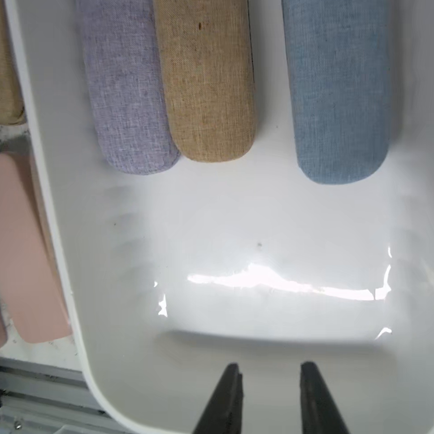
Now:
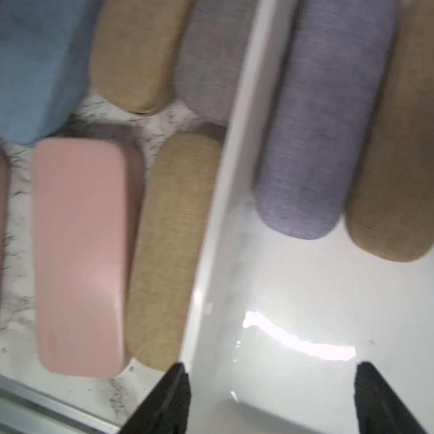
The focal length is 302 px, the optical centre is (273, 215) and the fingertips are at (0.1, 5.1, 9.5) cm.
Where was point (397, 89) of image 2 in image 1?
[154, 5]
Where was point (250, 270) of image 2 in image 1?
[142, 217]
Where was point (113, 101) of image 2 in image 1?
out of view
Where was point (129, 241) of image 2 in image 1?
[38, 224]
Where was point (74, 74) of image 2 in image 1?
out of view
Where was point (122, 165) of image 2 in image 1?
[14, 168]
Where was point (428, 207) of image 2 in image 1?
[222, 99]
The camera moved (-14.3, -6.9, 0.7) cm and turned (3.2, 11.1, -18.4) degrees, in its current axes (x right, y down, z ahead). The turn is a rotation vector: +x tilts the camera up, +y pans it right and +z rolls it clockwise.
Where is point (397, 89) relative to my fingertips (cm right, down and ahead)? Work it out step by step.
In image 1: (154, 5)
Lens distortion: small
Without the rotation = (154, 5) rotated by (-3.2, -11.1, 18.4) degrees = (164, -22)
Shift in x = 164 - 397 = -233 px
Pixels from centre = 164 - 273 = -109 px
Depth = (focal length * move right - pixels from centre * move ahead) / shift = (302 * (-14.3) - (-109) * 0.7) / (-233) = (-4318.6 - (-76.3)) / (-233) = -4242.3 / (-233) = 18.2 cm
Right of the camera ≈ 7.5 cm
Down from the camera ≈ -7.0 cm
From the fingertips = (right, down, depth) - fingertips = (7.5, -7.0, 18.2) - (0.1, 5.1, 9.5) = (7.4, -12.1, 8.7) cm
Would closing now pinch that exact spot? no
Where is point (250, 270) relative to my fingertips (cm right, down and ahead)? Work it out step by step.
In image 1: (142, 217)
Lens distortion: small
Without the rotation = (142, 217) rotated by (-3.2, -11.1, 18.4) degrees = (71, 179)
Shift in x = 71 - 250 = -179 px
Pixels from centre = 71 - 273 = -202 px
Depth = (focal length * move right - pixels from centre * move ahead) / shift = (302 * (-14.3) - (-202) * 0.7) / (-179) = (-4318.6 - (-141.4)) / (-179) = -4177.2 / (-179) = 23.3 cm
Right of the camera ≈ -1.7 cm
Down from the camera ≈ 4.0 cm
From the fingertips = (right, down, depth) - fingertips = (-1.7, 4.0, 23.3) - (0.1, 5.1, 9.5) = (-1.8, -1.1, 13.8) cm
Would closing now pinch that exact spot? no
